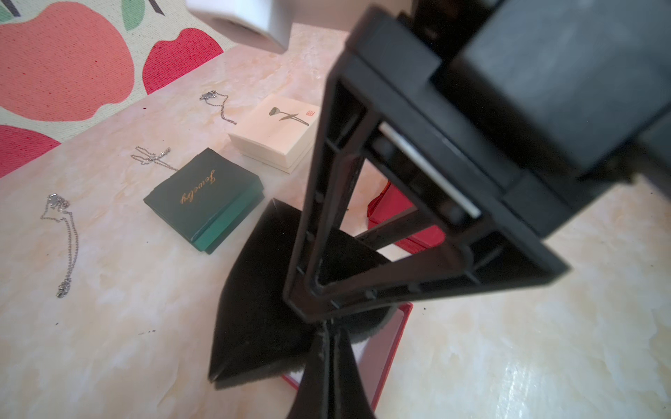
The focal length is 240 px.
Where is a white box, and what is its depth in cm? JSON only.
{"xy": [273, 136], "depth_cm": 27.5}
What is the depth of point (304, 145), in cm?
28.8
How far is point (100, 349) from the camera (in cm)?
19.5
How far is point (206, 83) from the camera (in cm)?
43.0
